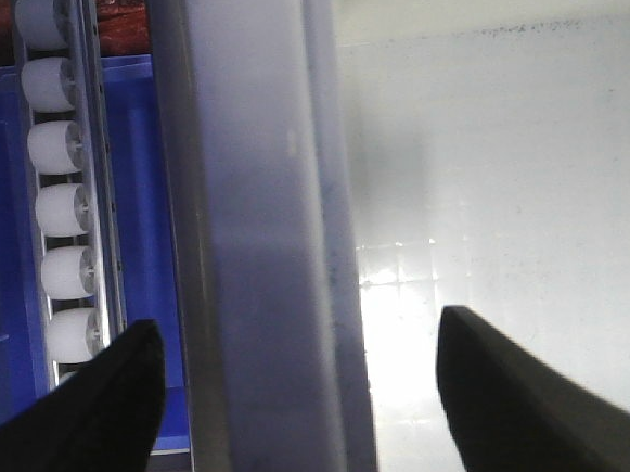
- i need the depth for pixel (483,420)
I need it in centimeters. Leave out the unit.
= 10.3
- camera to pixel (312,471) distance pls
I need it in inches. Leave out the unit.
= 3.4
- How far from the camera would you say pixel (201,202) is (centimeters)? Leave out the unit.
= 8.2
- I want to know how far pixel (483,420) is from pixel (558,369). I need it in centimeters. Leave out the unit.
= 20.5
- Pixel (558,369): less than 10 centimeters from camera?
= no
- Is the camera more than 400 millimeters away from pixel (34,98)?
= no
